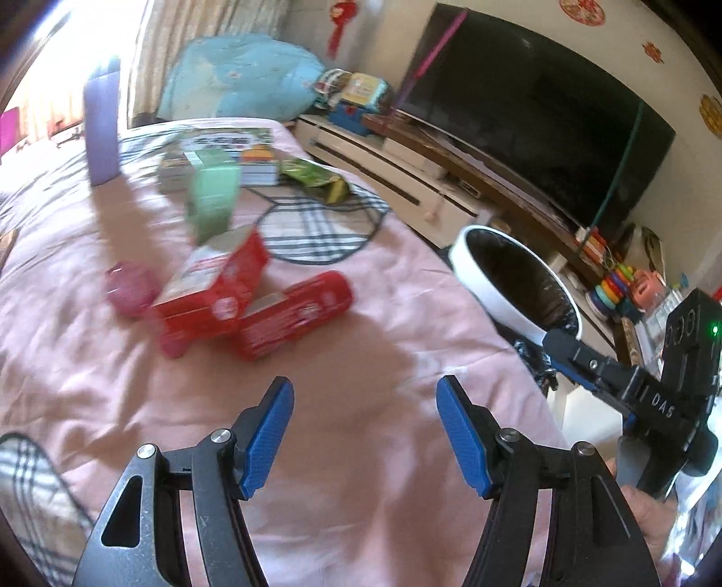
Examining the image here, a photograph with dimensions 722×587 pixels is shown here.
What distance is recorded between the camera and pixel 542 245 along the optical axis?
95.0 centimetres

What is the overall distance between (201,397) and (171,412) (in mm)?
22

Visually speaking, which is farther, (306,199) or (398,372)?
(306,199)

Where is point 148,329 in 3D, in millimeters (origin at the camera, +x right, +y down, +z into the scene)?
(-146, 15, 150)

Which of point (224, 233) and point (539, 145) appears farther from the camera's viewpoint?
point (539, 145)

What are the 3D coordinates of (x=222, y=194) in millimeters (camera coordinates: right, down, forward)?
(-101, -81, 172)

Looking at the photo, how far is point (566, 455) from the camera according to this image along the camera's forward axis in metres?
0.063

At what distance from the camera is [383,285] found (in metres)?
0.243

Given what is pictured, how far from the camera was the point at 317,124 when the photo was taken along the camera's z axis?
119.7 cm

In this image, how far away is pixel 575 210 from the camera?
0.829m

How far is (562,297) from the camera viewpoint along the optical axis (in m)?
0.317

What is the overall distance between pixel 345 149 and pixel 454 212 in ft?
1.969

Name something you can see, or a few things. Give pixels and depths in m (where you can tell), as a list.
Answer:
- green snack bag (316, 178): 0.295 m
- green carton (212, 194): 0.166 m
- pink bedspread (352, 361): 0.186 m
- purple bottle (101, 131)

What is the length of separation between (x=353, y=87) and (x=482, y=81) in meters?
0.641

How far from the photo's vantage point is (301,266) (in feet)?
0.756

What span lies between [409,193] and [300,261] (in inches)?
38.39

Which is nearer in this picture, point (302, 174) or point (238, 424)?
point (238, 424)

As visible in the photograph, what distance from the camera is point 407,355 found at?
0.201 metres
